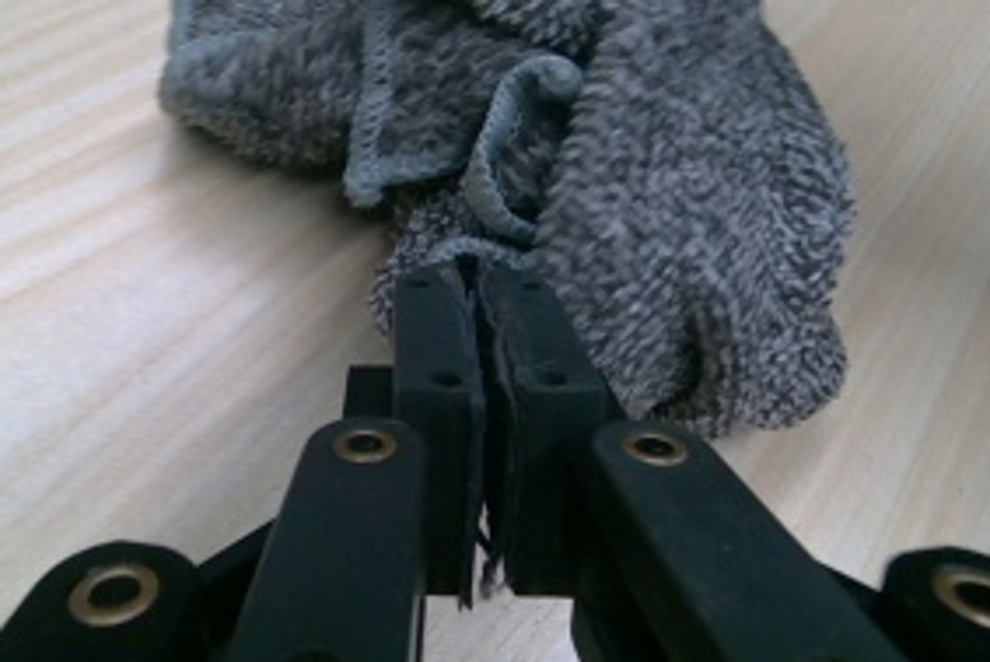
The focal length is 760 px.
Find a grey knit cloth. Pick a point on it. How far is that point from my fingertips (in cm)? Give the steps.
Where the fingertips would meet: pixel (467, 341), depth ≈ 11.4 cm
Grey knit cloth: pixel (488, 40), depth ≈ 11.1 cm
Forward = object depth - fingertip depth = 11.1 - 11.4 = -0.3 cm
Right of the fingertips ≈ 0.3 cm
Down from the fingertips ≈ -4.4 cm
Total distance = sqrt(forward^2 + right^2 + down^2) = sqrt((-0.3)^2 + 0.3^2 + (-4.4)^2) = 4.4 cm
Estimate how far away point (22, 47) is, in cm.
16.6
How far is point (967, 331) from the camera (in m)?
0.193
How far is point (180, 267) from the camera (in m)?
0.146
